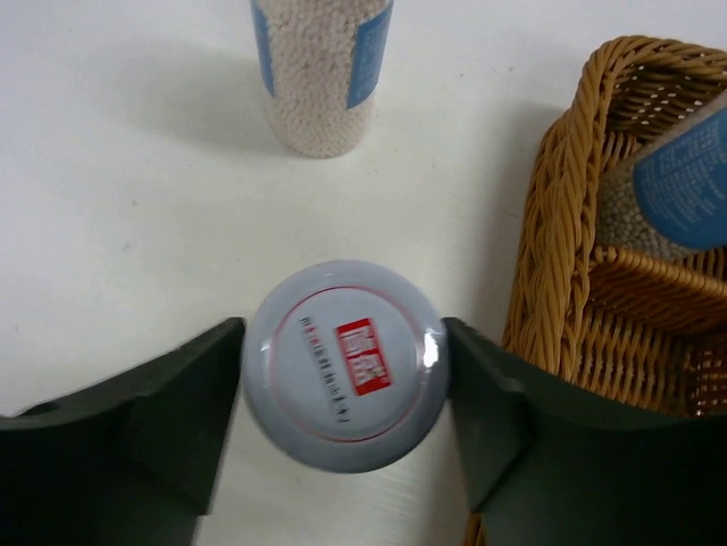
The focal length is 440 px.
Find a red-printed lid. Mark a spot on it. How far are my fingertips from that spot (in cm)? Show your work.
Where the fingertips would meet: at (341, 328), depth ≈ 14.9 cm
Red-printed lid: at (347, 372), depth ≈ 12.2 cm
Ahead = object depth - fingertip depth = 12.2 - 14.9 = -2.7 cm
Right of the fingertips ≈ 0.2 cm
Down from the fingertips ≈ 0.9 cm
Total distance = sqrt(ahead^2 + right^2 + down^2) = sqrt((-2.7)^2 + 0.2^2 + 0.9^2) = 2.9 cm
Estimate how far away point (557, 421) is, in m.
0.06
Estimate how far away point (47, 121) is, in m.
0.24
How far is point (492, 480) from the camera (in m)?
0.08
